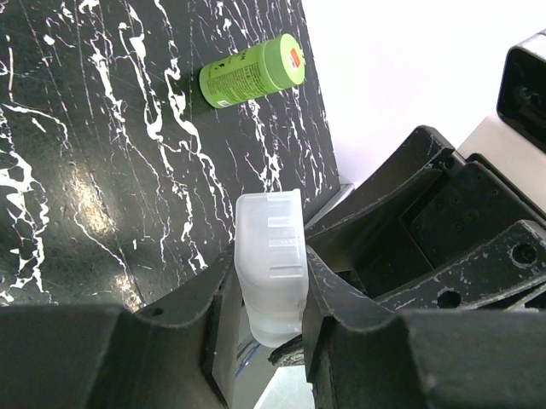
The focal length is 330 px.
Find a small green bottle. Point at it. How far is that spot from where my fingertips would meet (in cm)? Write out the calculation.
Where the fingertips would meet: pixel (269, 250), depth ≈ 14.9 cm
Small green bottle: pixel (270, 67), depth ≈ 31.9 cm
Forward = object depth - fingertip depth = 31.9 - 14.9 = 17.0 cm
Right of the fingertips ≈ -0.2 cm
Down from the fingertips ≈ -15.4 cm
Total distance = √(forward² + right² + down²) = √(17.0² + (-0.2)² + (-15.4)²) = 22.9 cm
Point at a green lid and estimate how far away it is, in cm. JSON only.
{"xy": [283, 55], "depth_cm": 31.3}
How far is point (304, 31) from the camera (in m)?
0.614
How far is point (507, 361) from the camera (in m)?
0.031
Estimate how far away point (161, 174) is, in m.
0.314
